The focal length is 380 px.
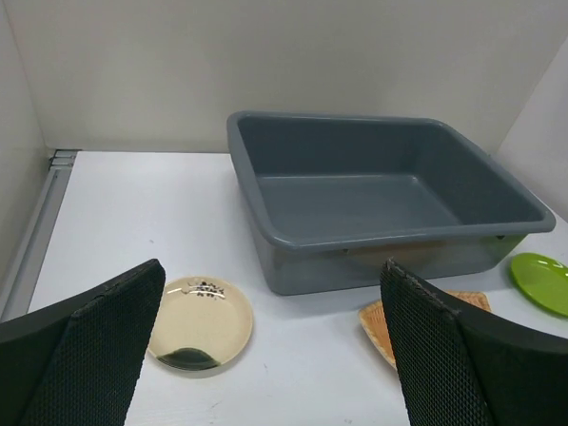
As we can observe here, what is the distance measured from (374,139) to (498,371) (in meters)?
0.81

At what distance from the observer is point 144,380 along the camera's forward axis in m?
0.44

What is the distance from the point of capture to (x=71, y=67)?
670 mm

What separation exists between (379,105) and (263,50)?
30.8 cm

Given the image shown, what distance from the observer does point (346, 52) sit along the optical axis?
0.78m

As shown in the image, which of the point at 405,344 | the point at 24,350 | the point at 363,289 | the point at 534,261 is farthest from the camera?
the point at 534,261

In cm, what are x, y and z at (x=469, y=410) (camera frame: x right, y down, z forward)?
(3.8, 4.0, 7.4)

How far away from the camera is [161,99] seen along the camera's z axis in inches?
29.41

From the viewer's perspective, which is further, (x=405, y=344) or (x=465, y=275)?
(x=465, y=275)

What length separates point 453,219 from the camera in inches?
31.49

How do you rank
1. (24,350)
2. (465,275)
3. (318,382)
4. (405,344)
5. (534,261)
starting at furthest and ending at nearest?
1. (534,261)
2. (465,275)
3. (318,382)
4. (405,344)
5. (24,350)

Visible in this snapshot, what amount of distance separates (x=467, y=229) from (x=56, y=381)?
1.939 ft

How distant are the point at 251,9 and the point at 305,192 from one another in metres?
0.36

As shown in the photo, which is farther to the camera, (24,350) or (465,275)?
(465,275)

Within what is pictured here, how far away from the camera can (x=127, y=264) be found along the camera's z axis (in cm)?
57.2

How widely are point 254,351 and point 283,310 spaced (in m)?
0.08

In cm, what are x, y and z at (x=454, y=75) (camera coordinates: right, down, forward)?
(40.0, -32.2, 87.7)

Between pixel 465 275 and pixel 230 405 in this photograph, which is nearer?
pixel 230 405

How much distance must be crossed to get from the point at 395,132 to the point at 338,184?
0.17 m

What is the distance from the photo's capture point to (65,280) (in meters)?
0.53

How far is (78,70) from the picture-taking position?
2.218ft

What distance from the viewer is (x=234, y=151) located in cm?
61.5

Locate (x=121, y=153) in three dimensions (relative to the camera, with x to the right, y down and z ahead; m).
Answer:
(-0.344, -0.126, 0.791)
